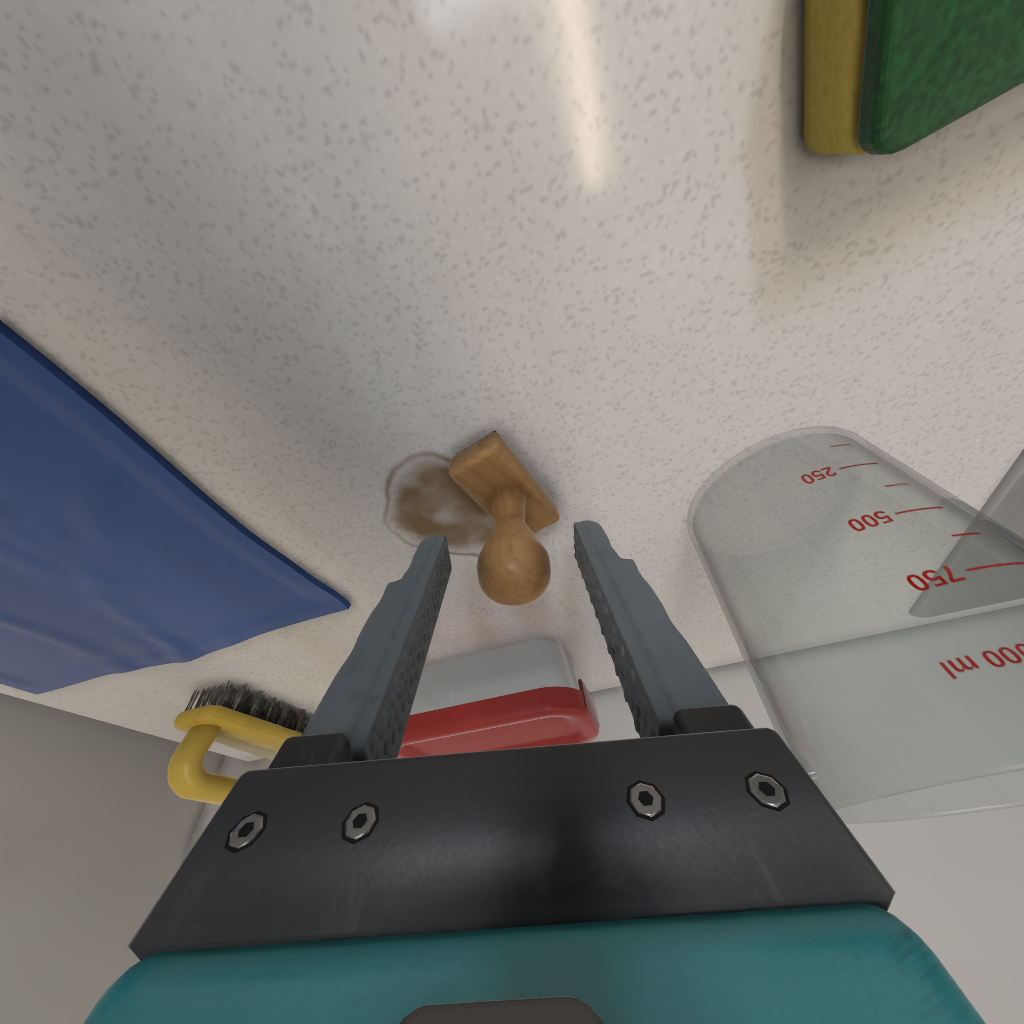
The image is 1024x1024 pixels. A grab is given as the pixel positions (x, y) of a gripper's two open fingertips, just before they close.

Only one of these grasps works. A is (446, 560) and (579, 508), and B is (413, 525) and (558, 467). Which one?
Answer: A

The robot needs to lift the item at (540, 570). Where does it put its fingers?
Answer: [[469, 563], [563, 516]]

